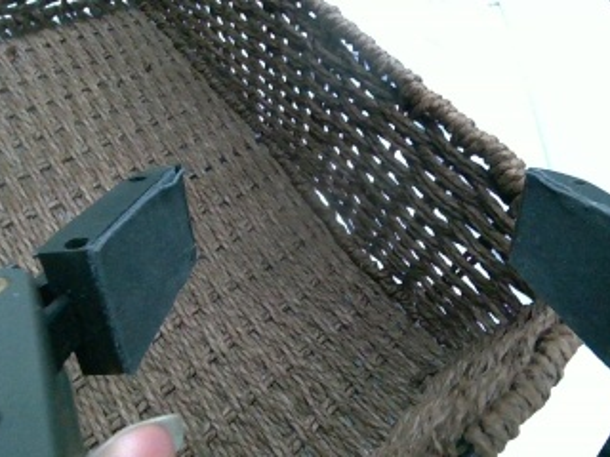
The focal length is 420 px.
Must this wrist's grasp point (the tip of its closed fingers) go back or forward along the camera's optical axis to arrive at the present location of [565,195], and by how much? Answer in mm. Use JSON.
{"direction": "back", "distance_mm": 27}

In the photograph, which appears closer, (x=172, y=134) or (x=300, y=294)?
(x=300, y=294)

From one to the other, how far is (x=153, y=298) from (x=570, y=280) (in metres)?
0.08

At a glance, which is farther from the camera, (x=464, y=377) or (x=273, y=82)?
(x=273, y=82)

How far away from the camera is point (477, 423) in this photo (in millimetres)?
95

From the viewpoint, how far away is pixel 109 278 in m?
0.07

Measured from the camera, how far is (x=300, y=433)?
0.19 metres

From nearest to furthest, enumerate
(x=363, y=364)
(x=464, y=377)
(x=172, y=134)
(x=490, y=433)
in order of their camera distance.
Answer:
(x=490, y=433) → (x=464, y=377) → (x=363, y=364) → (x=172, y=134)

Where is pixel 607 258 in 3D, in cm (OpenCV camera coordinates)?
(5.5, 0.5, 7.1)

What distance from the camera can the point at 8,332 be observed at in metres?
0.06

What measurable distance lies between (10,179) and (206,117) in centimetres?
12.0

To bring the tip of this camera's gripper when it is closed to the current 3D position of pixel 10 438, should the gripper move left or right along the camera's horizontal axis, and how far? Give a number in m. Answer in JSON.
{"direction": "left", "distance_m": 0.042}

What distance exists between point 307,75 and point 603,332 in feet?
0.58

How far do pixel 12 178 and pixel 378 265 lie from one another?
215 millimetres

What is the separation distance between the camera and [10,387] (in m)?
0.05

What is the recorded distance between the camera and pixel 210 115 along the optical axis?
29.1cm

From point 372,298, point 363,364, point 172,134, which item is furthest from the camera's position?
point 172,134

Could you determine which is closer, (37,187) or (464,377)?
(464,377)

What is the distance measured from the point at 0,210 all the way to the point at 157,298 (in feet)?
0.66

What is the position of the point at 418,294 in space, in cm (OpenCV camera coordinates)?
(6.2, 3.6, 22.1)

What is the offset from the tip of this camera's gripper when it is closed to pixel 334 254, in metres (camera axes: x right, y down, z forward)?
(0.007, 0.020, 0.139)

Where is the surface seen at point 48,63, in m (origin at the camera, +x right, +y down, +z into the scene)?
(-0.177, -0.114, 0.296)

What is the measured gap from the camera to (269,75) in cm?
24.1

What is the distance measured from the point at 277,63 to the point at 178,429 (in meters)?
0.19

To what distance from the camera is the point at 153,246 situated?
3.29 inches

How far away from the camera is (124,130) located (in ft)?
0.90

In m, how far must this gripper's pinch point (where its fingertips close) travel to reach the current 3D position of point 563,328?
0.07
